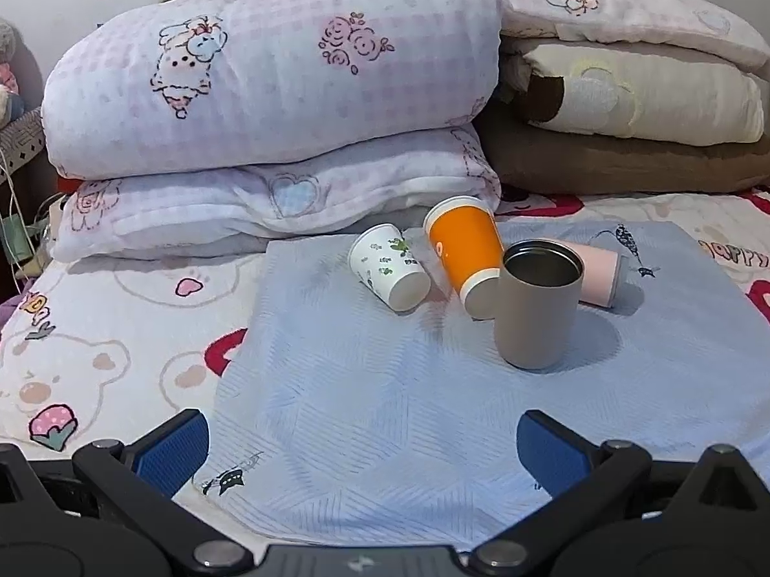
Question: Is the white floral cup at 389,274 less broad than 0.1 meters?
1) No
2) Yes
Answer: 2

Question: In the wrist camera's frame, what's the left/right, up/down and forward/back translation from the blue cloth at 385,420 to the white floral cup at 389,274?
1) 0.009 meters to the right; 0.131 meters up; 0.089 meters forward
2) 0.009 meters to the right; 0.131 meters down; 0.089 meters forward
Answer: 1

Question: The blue cloth at 385,420 remains still. In the picture, must the orange cup at 465,255 travel down or up to get to it?
1) up
2) down
Answer: 2

